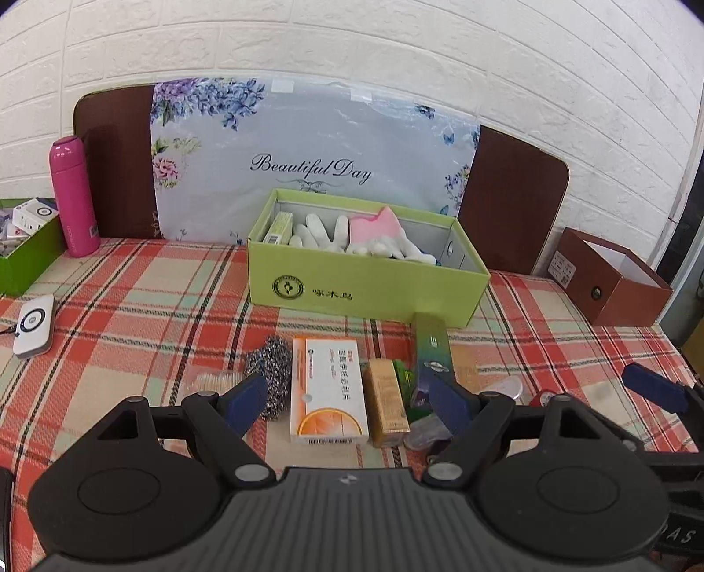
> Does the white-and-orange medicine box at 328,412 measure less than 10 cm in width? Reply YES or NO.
YES.
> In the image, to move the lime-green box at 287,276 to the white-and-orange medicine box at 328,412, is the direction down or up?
Down.
